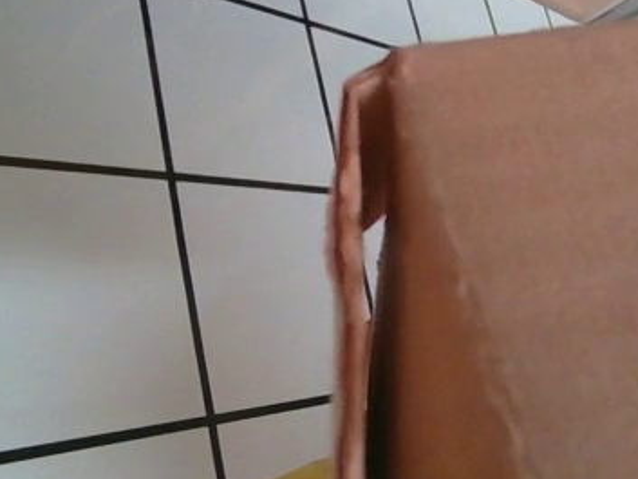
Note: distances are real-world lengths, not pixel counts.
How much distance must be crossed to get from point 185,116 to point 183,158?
0.021m

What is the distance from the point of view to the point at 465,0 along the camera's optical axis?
52.1 centimetres

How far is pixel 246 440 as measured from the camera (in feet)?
0.918

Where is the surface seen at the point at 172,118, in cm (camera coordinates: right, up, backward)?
(-6.2, 5.2, -31.0)

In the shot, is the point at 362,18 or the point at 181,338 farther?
the point at 362,18

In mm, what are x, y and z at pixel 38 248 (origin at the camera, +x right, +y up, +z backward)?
(-97, -3, -253)

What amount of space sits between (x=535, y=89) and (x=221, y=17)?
1.007 feet

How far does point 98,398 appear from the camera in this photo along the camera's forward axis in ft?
0.815

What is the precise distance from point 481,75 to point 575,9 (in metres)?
0.685

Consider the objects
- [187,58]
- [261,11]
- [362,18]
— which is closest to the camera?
[187,58]

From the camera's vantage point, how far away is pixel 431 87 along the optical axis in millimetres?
64

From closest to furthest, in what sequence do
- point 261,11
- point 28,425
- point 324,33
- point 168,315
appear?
point 28,425, point 168,315, point 261,11, point 324,33

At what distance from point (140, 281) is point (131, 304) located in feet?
0.033

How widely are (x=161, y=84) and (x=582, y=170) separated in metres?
0.274

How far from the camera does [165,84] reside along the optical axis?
0.313m

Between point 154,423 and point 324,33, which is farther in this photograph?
point 324,33

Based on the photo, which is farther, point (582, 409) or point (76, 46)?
point (76, 46)

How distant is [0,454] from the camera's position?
0.223 metres

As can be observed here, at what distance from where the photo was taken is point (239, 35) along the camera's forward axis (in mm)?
353

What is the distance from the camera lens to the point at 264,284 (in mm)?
312

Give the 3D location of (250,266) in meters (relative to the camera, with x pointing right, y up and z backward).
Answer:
(-0.029, -0.012, -0.310)

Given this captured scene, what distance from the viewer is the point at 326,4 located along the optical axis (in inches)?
16.02

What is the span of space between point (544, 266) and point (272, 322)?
0.843 feet
